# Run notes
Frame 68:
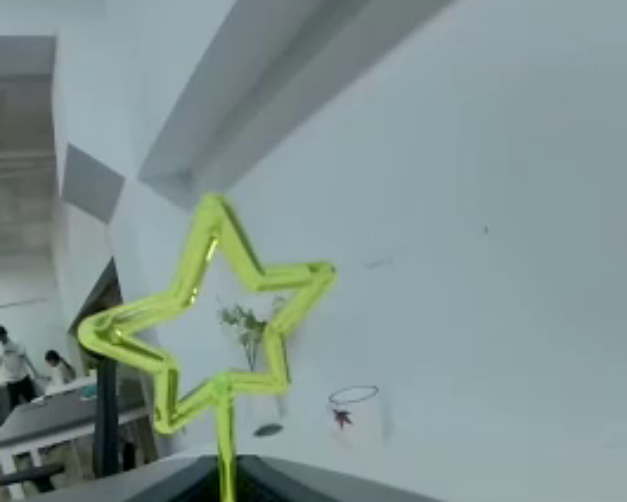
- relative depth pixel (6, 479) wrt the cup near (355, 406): 26.2 centimetres
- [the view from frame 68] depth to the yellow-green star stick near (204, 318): 93.5 centimetres
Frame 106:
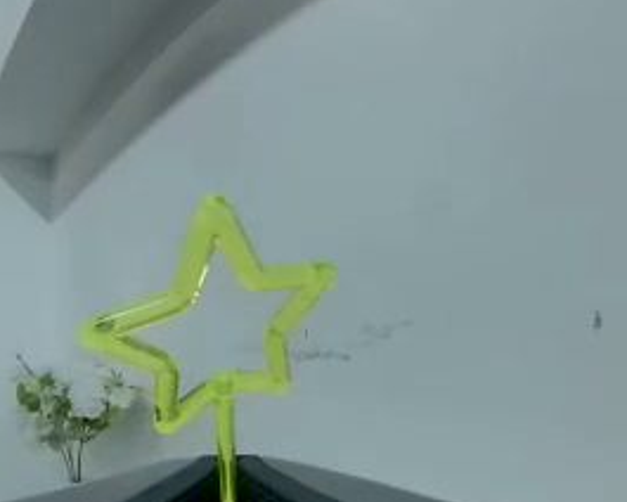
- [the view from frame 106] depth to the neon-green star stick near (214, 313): 31.5 centimetres
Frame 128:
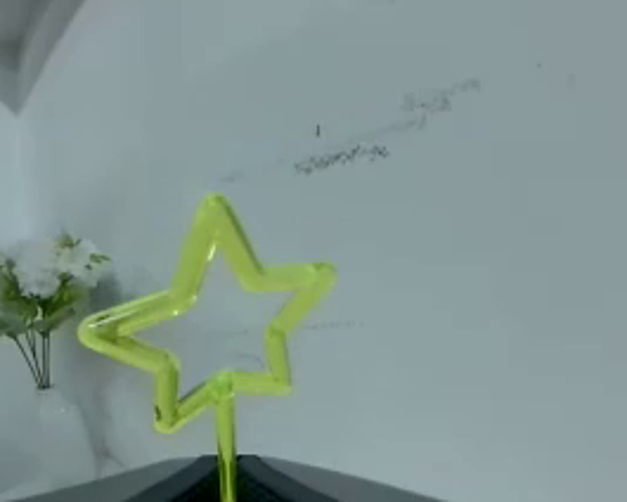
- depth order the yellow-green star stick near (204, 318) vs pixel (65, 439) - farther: pixel (65, 439)
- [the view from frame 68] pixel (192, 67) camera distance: 60.8 centimetres
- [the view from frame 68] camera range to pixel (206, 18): 55.2 centimetres
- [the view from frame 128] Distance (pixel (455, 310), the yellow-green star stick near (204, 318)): 16.2 centimetres
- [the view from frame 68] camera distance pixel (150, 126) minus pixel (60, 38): -12.9 centimetres
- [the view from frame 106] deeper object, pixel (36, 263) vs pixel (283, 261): pixel (36, 263)
